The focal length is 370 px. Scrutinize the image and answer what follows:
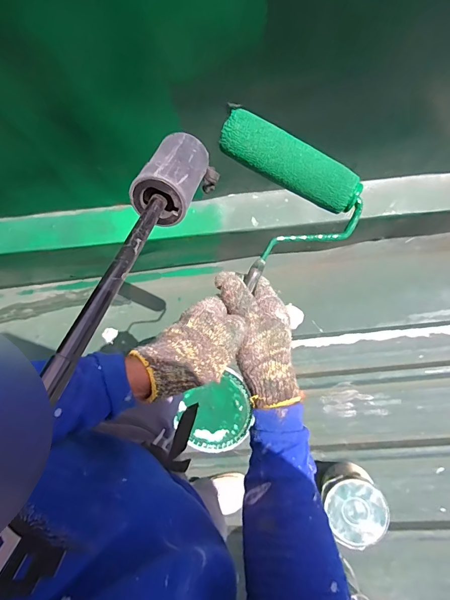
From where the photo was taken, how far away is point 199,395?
1.380m

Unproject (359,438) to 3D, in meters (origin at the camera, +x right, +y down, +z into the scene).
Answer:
(0.470, 0.484, 1.292)

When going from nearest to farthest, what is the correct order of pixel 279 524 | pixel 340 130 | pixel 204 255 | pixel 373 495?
pixel 279 524 < pixel 340 130 < pixel 373 495 < pixel 204 255

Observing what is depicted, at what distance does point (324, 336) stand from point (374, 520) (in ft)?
1.914

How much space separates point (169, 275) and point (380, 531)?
1113mm

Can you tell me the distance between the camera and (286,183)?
18.66 inches

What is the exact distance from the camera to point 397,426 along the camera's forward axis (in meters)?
1.273

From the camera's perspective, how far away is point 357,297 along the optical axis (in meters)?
1.357

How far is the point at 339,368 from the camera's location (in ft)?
4.420

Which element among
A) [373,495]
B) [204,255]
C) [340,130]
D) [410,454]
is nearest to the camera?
[340,130]

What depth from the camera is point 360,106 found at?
0.876 metres

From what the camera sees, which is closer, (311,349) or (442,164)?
(442,164)

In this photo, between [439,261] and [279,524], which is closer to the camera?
[279,524]

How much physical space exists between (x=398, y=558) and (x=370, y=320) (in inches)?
30.73

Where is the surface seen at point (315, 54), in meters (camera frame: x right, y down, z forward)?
(0.187, -0.509, 0.768)

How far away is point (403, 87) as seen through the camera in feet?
2.698

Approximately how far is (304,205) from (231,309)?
0.803 meters

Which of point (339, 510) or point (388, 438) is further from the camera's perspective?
point (388, 438)

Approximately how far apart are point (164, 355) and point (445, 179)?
3.776 feet

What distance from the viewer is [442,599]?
1189mm

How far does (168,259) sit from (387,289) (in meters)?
0.846

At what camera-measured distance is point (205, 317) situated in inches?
14.38

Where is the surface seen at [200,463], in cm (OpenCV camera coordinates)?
(-9.1, 61.0, 138.0)
